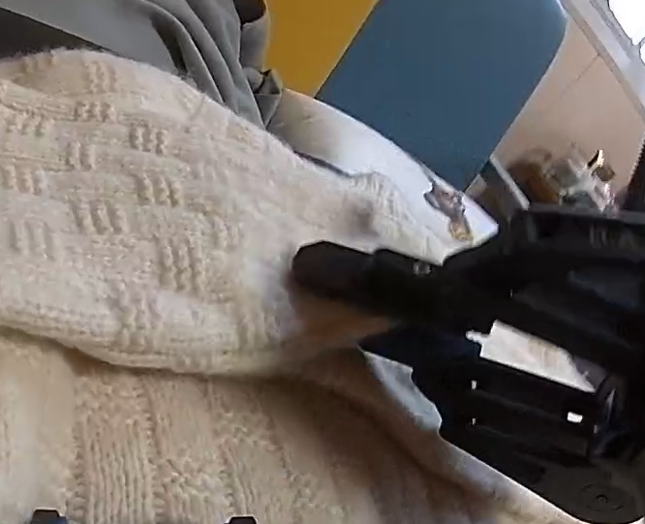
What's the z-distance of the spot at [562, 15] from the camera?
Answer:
~1011mm.
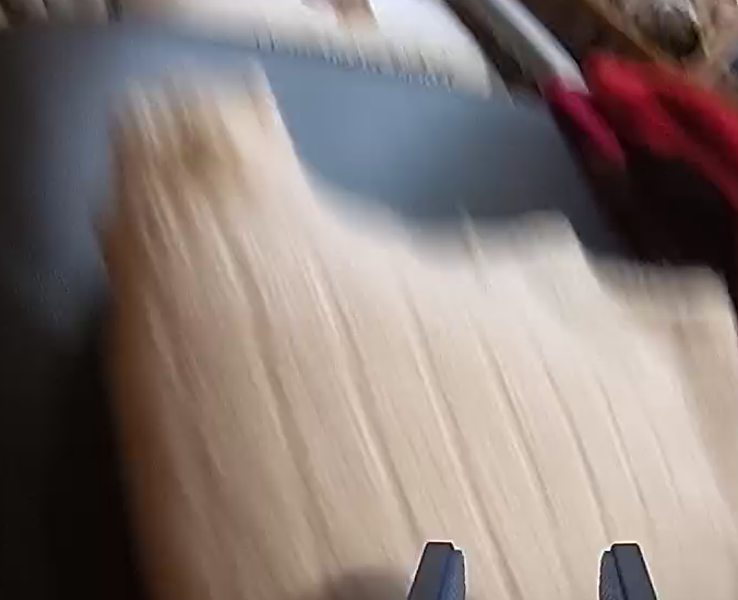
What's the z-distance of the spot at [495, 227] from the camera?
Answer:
~420mm.
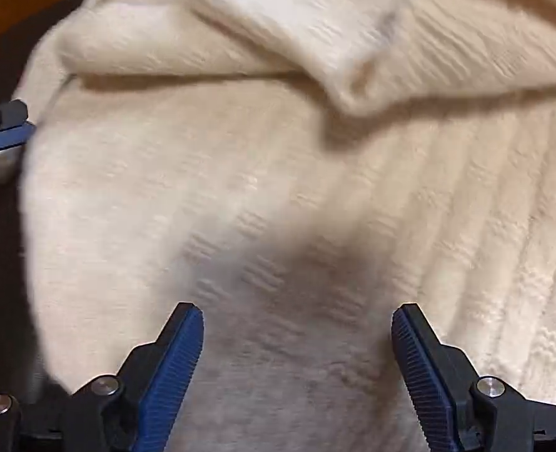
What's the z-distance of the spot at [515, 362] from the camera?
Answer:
~107mm.
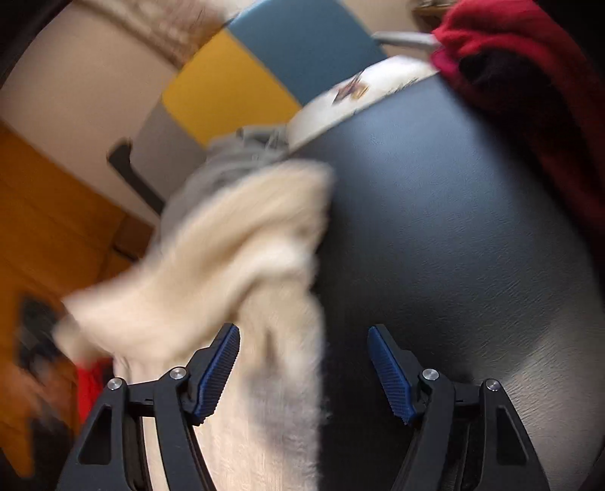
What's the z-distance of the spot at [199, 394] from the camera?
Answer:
~64mm.
